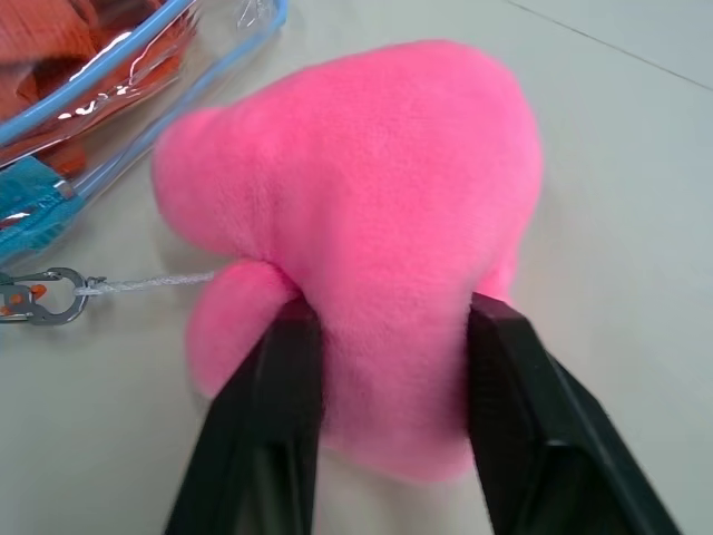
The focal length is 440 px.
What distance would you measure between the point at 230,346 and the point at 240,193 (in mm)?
31

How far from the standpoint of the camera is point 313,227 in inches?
3.27

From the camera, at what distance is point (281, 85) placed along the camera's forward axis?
0.096m

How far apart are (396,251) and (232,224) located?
1.54 inches

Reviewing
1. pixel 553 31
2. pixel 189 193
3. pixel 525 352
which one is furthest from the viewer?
pixel 553 31

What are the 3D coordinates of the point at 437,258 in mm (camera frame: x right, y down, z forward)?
(15, -2, 76)

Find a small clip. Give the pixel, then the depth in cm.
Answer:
(32,299), 13.3 cm

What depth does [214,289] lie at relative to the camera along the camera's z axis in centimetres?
9.4

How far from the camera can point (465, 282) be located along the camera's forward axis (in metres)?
0.078

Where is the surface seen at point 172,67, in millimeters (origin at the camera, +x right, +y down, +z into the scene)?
(-72, -80, 174)

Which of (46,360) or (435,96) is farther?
(46,360)

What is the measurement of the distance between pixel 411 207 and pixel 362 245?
0.011 meters

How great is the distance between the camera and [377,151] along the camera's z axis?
0.082 meters

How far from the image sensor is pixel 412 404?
8.0 cm

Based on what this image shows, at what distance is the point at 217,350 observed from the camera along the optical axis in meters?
0.090

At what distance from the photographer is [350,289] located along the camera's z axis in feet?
0.252

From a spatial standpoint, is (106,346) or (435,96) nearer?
(435,96)

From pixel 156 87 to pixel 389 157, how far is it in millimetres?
129
